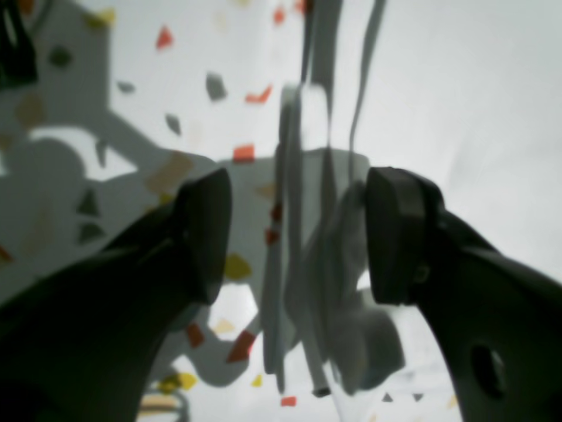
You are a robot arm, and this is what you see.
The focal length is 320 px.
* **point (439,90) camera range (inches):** 6
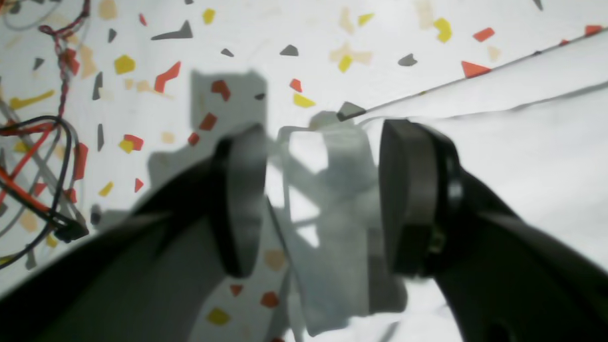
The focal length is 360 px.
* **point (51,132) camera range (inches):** 9
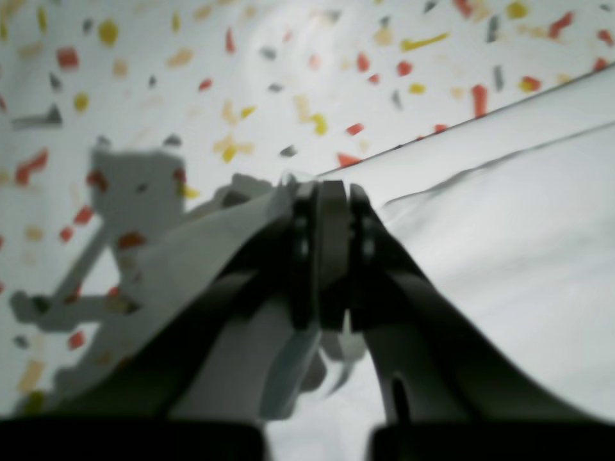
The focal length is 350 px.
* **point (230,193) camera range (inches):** 8
